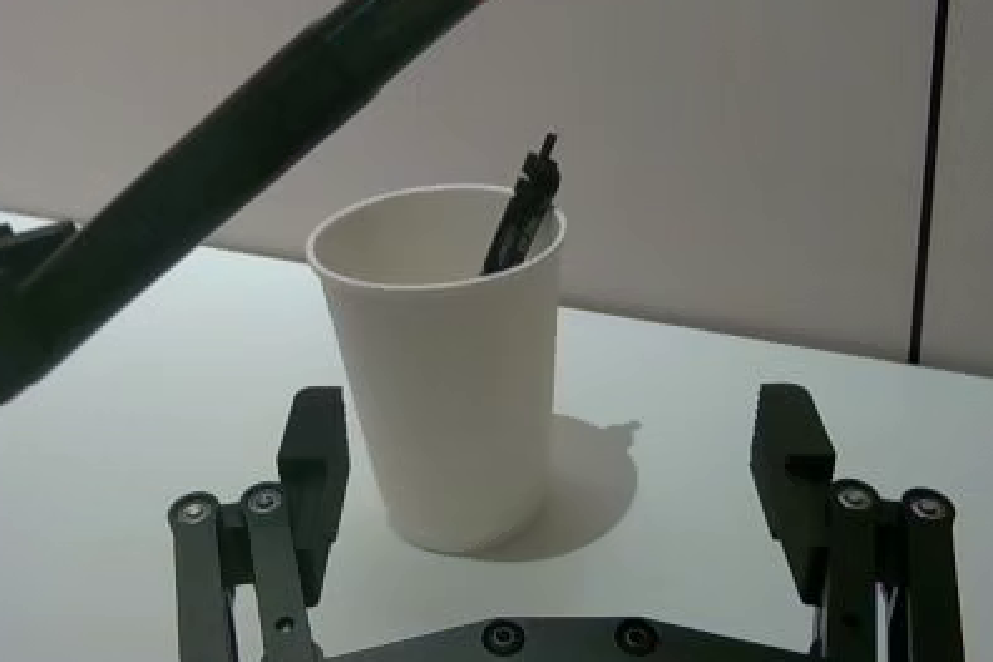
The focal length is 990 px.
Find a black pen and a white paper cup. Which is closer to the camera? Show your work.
Black pen: at (537, 186), depth: about 34.6 cm
White paper cup: at (447, 349), depth: about 30.8 cm
Depths: 30.8 < 34.6
Closer: white paper cup
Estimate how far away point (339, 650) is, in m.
0.317
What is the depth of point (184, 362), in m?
0.501
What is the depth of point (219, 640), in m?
0.128
